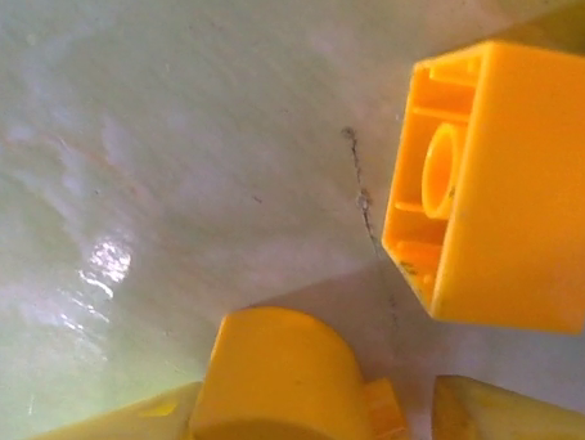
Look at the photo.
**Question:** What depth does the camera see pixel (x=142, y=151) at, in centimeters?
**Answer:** About 8.4 centimeters from the camera.

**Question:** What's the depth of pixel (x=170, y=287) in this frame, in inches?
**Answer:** Maybe 3.5 inches.

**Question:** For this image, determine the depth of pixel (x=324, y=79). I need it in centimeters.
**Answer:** The depth is 8.1 centimeters.

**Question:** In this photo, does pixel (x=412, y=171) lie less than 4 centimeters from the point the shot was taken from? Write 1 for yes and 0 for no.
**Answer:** 0

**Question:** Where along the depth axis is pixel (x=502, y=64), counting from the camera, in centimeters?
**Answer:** Looks like 5.1 centimeters.

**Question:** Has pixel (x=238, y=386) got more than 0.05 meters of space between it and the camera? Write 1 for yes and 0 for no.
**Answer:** 1

